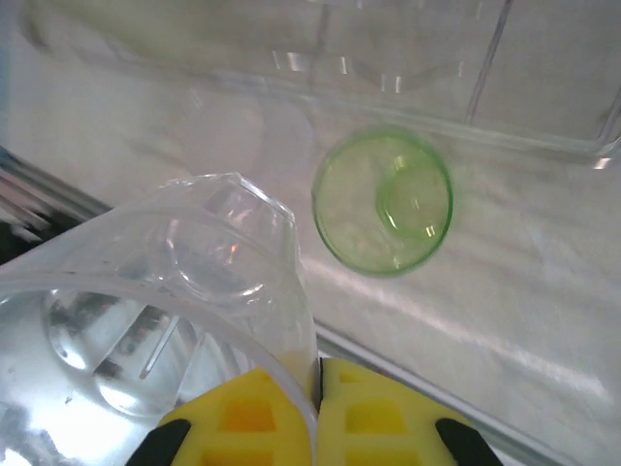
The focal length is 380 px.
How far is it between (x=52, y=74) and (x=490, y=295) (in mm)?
560

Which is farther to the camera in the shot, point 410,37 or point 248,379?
point 410,37

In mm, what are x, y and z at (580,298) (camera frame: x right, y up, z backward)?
(156, -37, -215)

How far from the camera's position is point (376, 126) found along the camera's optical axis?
10.54 inches

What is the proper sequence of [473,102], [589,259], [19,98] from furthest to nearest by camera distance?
[19,98]
[473,102]
[589,259]

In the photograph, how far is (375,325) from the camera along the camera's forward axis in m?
0.283

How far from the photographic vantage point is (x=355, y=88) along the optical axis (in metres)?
0.273

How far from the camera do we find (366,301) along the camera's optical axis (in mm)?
285

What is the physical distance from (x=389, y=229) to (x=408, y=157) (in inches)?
2.01

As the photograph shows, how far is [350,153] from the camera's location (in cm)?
28.0

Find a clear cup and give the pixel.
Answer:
(175, 291)

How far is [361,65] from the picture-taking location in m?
0.269

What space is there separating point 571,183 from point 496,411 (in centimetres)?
14.9

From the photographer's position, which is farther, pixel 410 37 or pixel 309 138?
pixel 309 138

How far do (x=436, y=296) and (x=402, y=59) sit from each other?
0.527 feet

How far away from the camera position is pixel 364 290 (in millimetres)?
285

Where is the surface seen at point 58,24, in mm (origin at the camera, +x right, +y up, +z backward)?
(-304, 258, -464)

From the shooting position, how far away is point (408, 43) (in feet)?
0.823

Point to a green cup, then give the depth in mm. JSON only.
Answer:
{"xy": [383, 199], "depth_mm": 270}
